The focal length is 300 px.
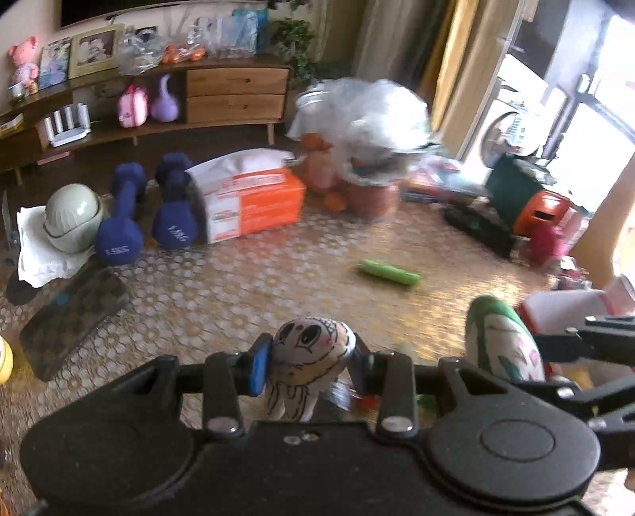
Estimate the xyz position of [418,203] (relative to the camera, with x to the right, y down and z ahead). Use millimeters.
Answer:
(204, -130, 530)

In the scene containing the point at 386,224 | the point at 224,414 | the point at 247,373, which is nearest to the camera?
the point at 224,414

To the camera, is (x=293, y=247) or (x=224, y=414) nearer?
(x=224, y=414)

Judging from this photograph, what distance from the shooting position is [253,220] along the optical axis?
14.49 inches

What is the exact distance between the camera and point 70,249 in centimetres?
28.7

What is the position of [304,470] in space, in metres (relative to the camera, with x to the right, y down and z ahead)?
(-0.001, 0.038, 0.047)

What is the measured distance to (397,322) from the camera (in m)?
0.344

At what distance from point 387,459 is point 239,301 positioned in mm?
291

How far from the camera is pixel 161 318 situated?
0.948ft

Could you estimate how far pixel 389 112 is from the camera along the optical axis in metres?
0.301

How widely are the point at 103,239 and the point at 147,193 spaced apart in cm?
16.0

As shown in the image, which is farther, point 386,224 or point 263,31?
point 263,31

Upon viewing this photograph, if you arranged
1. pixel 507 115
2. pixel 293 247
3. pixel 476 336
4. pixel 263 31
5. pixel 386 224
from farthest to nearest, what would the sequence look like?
pixel 507 115, pixel 263 31, pixel 386 224, pixel 293 247, pixel 476 336

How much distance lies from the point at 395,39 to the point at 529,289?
1.416m

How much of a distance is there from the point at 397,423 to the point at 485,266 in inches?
19.03

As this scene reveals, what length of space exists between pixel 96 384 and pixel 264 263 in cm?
24.5

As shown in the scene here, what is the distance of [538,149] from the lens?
1839 mm

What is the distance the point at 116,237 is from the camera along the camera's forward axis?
28.7 cm

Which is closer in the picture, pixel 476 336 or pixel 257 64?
pixel 476 336

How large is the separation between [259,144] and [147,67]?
0.730 m

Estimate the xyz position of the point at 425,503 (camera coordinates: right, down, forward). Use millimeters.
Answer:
(20, 42, 38)

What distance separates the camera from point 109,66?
1002 mm

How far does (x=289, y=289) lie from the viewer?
34.7 centimetres
